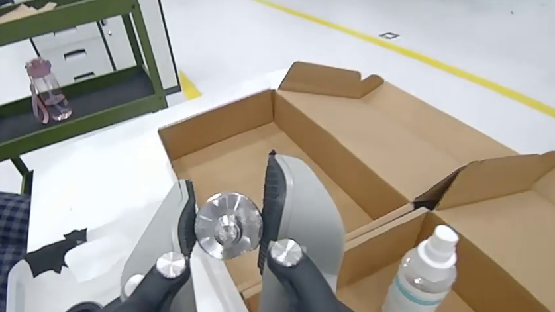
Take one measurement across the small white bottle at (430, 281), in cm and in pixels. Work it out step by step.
Actual size ≈ 4.0 cm
Endpoints: (399, 267), (449, 291)
Size in the image = √((449 − 399)² + (291 − 267)²) = 55 px
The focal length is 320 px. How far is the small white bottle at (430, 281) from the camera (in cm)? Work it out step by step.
Depth = focal length × actual size / size in the image = 320 × 4.0 / 55 = 23.3 cm
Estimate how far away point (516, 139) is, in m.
1.30
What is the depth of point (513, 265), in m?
0.27
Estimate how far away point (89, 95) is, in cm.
127.2
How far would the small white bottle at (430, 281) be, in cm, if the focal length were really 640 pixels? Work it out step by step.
Depth = focal length × actual size / size in the image = 640 × 4.0 / 55 = 46.5 cm
